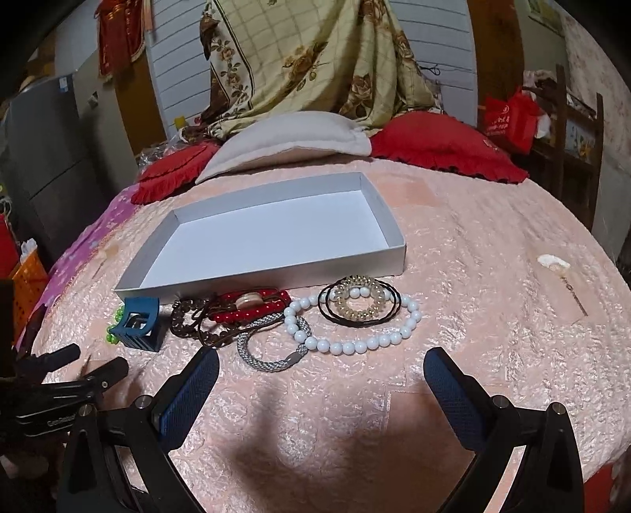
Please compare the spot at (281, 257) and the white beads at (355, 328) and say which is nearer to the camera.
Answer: The white beads at (355, 328)
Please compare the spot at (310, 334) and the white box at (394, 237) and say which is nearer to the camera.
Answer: The spot at (310, 334)
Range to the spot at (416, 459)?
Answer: 109 millimetres
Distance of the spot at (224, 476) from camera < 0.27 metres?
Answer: Yes
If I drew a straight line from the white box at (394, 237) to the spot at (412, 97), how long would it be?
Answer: 984 millimetres
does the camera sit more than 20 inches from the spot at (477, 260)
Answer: No
